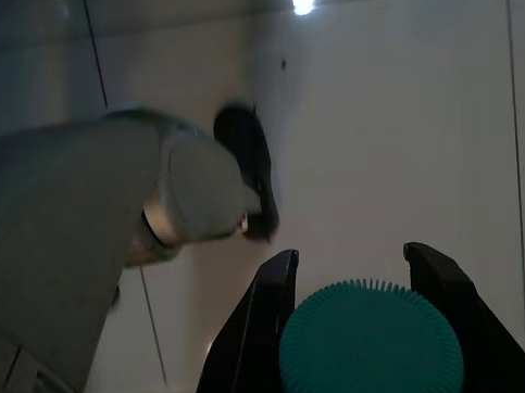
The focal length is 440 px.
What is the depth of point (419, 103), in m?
0.632
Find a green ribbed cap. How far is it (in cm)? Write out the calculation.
Pixel: (372, 358)
Endpoints: (280, 364), (462, 364)
Size in the image = 462 - 280 = 182 px
True size ≈ 2.8 cm
Depth = focal length × true size / size in the image = 440 × 2.8 / 182 = 6.8 cm
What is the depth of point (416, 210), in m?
0.655
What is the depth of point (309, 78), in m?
0.623
